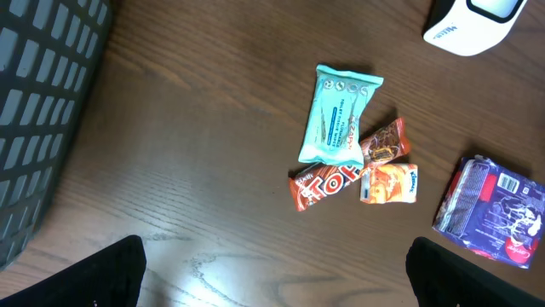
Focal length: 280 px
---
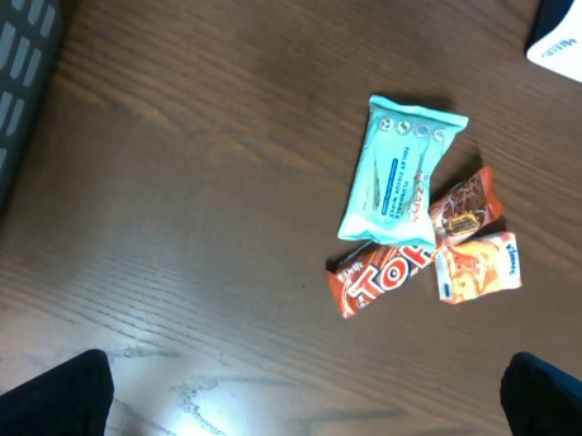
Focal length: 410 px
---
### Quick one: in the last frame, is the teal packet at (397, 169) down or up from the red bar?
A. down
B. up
B

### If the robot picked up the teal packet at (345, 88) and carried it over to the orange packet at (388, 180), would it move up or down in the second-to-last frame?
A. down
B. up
A

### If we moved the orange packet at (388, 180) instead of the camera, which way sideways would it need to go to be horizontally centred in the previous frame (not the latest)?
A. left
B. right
A

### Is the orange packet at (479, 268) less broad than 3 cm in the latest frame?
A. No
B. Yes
A

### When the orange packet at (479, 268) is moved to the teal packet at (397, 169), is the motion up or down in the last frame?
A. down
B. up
B

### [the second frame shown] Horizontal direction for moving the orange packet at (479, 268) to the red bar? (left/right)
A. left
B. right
A

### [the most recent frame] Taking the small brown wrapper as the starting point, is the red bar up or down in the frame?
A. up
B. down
B

